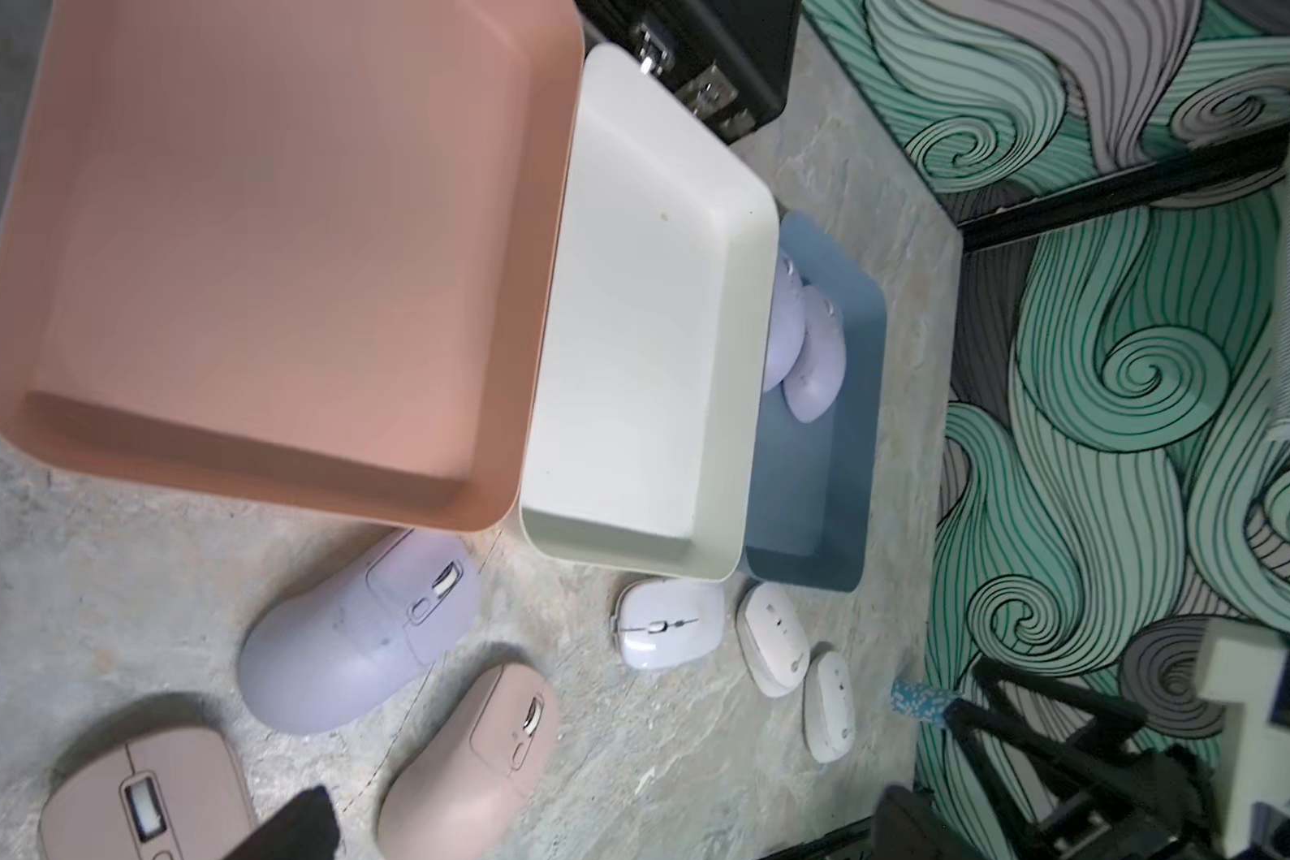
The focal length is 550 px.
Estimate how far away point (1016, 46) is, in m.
0.547
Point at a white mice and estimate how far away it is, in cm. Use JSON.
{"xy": [830, 708], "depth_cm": 50.6}
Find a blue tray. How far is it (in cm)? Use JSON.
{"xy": [808, 509], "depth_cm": 51.6}
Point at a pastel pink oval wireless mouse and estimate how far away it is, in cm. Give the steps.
Location: (457, 797)
Opposite edges: (431, 742), (518, 813)
Apparent size = √((518 - 431)² + (813 - 742)²) = 112 px
Physical size ≈ 5.6 cm
Distance from the camera = focal length · physical size / apparent size = 550 · 5.6 / 112 = 27.5 cm
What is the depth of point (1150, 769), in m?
0.262
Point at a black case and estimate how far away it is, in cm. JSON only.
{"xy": [717, 49], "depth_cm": 33.4}
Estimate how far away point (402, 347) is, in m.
0.273
